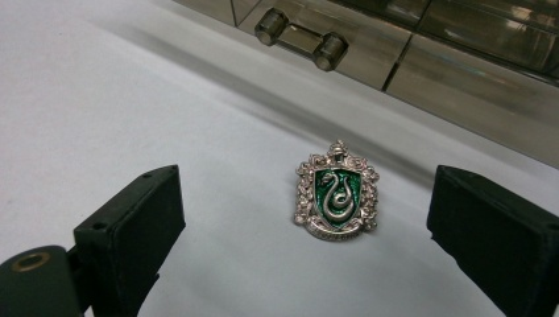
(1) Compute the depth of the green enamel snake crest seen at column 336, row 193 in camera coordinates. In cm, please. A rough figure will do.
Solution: Its depth is about 11 cm.
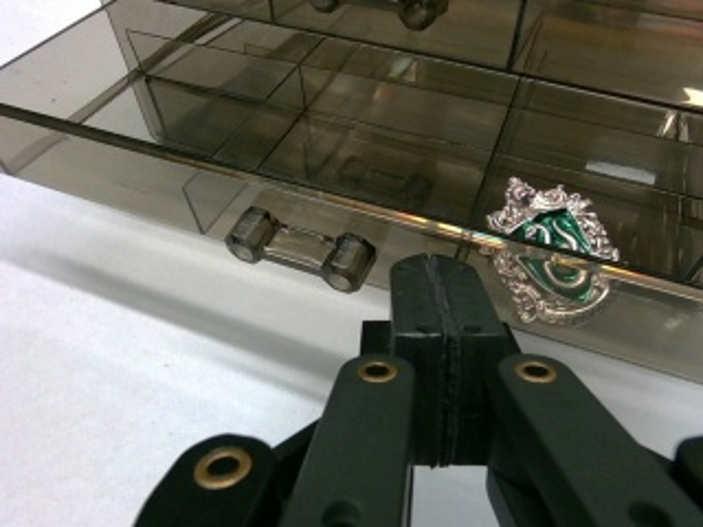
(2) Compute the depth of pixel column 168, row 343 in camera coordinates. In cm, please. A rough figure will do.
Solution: Its depth is about 15 cm.
